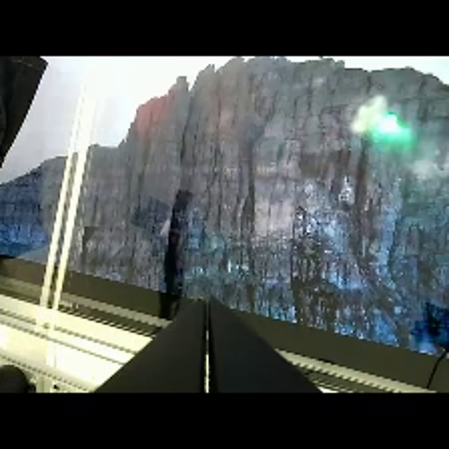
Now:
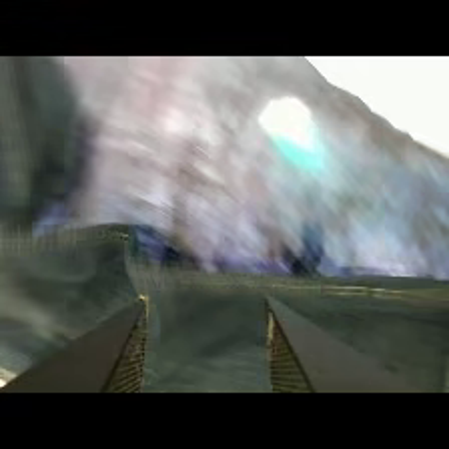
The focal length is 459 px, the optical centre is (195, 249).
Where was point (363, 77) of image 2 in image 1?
out of view
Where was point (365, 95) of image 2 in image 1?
out of view
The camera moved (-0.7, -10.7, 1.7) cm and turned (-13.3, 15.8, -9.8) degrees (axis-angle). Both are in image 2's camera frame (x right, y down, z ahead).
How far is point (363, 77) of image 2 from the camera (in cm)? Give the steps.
In image 1: out of view, so can't triangulate
Estimated depth: about 52.0 cm
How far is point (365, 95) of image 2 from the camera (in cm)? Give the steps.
In image 1: out of view, so can't triangulate
Estimated depth: about 51.9 cm
